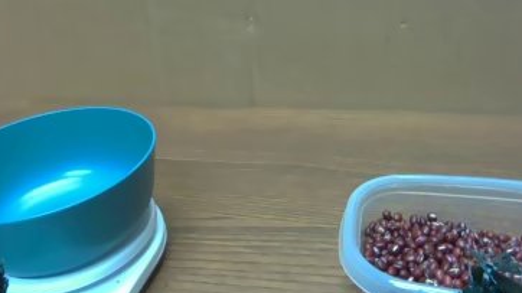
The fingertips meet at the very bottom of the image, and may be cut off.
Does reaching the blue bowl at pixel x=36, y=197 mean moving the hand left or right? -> left
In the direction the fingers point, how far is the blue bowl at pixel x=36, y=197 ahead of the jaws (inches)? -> 10.7
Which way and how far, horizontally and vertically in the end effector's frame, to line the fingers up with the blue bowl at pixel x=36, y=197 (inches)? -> left by 7.0, down by 6.4
